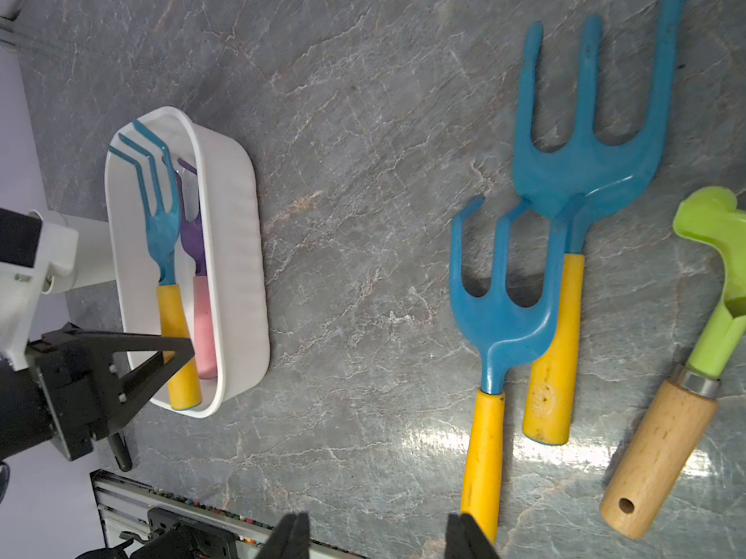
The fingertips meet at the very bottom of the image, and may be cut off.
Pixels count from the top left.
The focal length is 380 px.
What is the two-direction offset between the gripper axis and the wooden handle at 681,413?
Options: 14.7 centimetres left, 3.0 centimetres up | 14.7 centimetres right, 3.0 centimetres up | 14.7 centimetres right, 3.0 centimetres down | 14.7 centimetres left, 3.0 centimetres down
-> 14.7 centimetres right, 3.0 centimetres down
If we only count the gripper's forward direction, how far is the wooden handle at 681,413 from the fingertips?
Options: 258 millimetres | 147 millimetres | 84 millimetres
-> 84 millimetres
